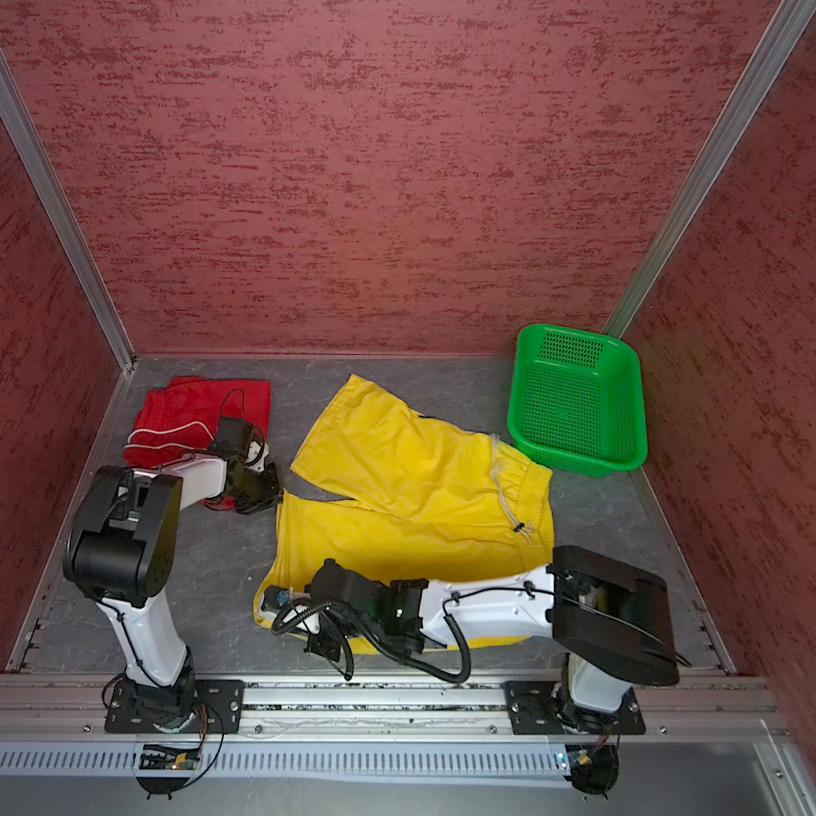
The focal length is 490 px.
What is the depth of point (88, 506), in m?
0.521
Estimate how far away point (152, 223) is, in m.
0.990
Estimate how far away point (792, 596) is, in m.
0.734
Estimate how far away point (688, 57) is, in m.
0.775
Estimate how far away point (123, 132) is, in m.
0.859
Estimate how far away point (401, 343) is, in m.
1.238
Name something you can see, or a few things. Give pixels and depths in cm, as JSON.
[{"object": "green plastic basket", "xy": [576, 405], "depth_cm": 113.7}, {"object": "slotted cable duct", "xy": [230, 761], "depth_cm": 71.3}, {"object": "aluminium mounting rail", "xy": [1, 706], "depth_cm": 77.5}]
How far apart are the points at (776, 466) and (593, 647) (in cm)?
55.7
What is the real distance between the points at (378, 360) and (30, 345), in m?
0.750
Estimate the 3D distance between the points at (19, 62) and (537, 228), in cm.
95.3
